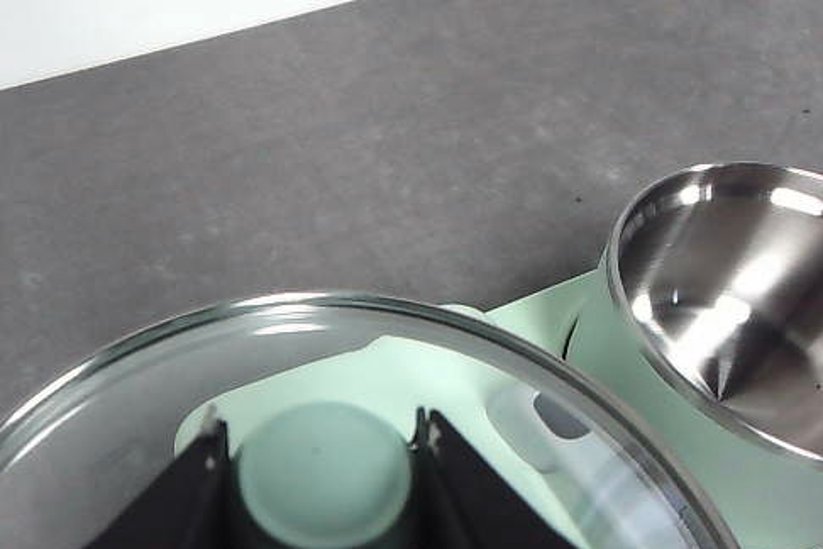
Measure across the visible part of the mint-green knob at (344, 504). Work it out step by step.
Actual size ≈ 2.6 cm
Endpoints: (232, 504), (412, 504)
Apparent size = 412 - 232 = 180 px
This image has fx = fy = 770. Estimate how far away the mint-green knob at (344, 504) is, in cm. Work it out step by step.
Depth = focal length * actual size / apparent size = 770 * 2.6 / 180 = 11.1 cm
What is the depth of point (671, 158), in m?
0.57
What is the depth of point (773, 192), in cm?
36.0
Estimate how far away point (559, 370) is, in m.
0.18
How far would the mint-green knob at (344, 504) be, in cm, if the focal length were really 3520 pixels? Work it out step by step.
Depth = focal length * actual size / apparent size = 3520 * 2.6 / 180 = 50.8 cm
